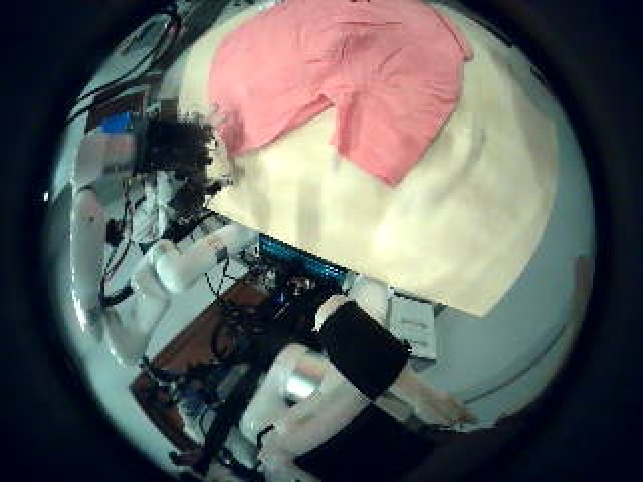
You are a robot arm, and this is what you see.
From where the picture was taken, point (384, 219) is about 26.4 cm away.
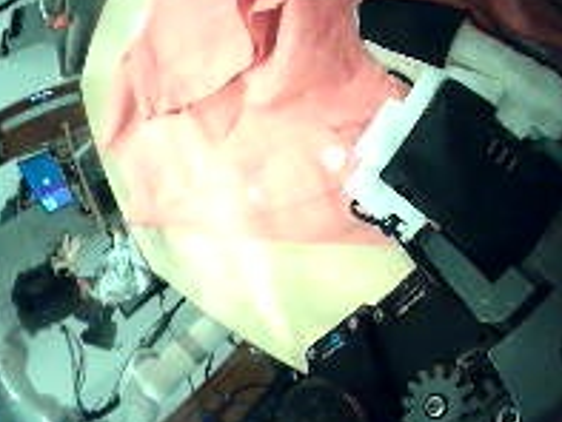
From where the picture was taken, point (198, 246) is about 33.8 cm away.
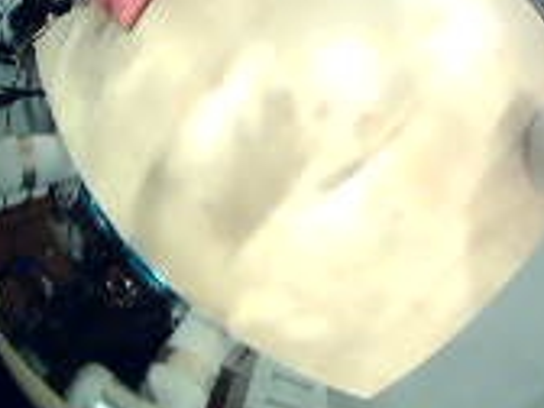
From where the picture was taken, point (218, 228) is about 37.9 cm away.
